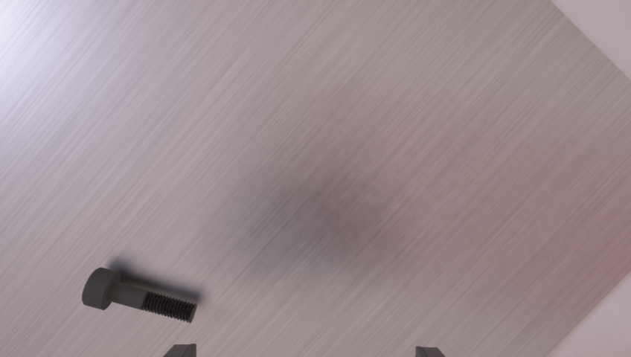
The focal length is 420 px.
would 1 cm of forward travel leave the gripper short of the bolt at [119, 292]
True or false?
true
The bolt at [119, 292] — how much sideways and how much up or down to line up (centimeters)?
left 7.3 cm / up 1.0 cm
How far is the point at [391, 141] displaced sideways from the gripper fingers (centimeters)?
right 3.4 cm
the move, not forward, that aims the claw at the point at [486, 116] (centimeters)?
right 7.2 cm / up 7.8 cm
